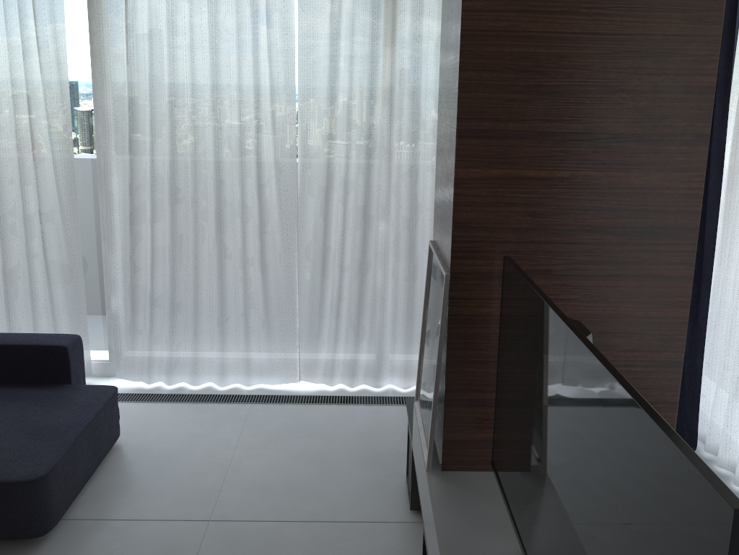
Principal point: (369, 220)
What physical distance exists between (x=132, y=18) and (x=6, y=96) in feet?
2.98

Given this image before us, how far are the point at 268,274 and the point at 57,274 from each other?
128cm

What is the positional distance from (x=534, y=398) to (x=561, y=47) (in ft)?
3.41

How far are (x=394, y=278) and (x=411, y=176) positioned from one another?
0.64 meters

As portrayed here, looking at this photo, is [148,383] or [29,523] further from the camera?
[148,383]

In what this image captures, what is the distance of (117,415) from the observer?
3.23 m

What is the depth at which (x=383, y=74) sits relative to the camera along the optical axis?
3.61 metres

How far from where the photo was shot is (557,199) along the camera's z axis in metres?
2.02

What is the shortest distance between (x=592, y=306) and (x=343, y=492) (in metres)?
1.51

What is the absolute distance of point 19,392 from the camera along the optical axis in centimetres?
309

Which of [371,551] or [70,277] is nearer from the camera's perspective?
[371,551]

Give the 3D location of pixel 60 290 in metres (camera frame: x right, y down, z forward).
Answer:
(-1.87, 0.42, 3.85)

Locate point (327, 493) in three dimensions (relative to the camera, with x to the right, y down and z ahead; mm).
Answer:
(-191, 1234, 2880)

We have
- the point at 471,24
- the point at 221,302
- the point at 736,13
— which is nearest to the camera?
the point at 471,24

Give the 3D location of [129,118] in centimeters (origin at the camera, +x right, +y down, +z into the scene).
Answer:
(-134, -57, 355)

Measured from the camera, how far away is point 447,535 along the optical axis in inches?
73.5

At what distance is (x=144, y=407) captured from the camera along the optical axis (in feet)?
12.0

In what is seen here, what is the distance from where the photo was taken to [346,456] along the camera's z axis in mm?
3186

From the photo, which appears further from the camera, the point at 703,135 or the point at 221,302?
the point at 221,302

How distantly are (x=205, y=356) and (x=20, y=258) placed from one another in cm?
125

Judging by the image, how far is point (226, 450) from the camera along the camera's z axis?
3.22 metres

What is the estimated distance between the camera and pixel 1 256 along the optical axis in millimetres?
3765

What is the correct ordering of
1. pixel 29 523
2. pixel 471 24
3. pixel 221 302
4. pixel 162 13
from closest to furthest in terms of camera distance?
pixel 471 24
pixel 29 523
pixel 162 13
pixel 221 302
